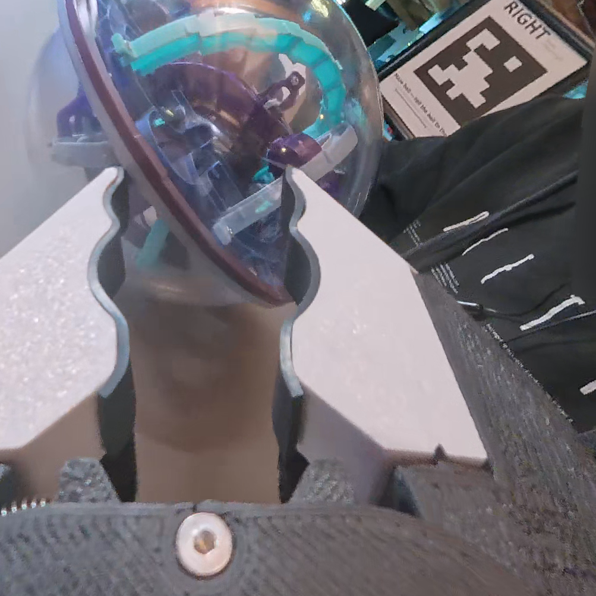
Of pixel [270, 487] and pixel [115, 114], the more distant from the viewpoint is pixel [270, 487].
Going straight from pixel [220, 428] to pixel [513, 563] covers 184 mm.
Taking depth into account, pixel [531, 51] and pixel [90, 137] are 905 mm apart.
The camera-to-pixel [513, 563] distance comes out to 64 mm.
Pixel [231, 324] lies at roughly 295 mm from the camera.
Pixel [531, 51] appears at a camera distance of 832 mm.
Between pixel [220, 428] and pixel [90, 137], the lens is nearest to pixel [90, 137].
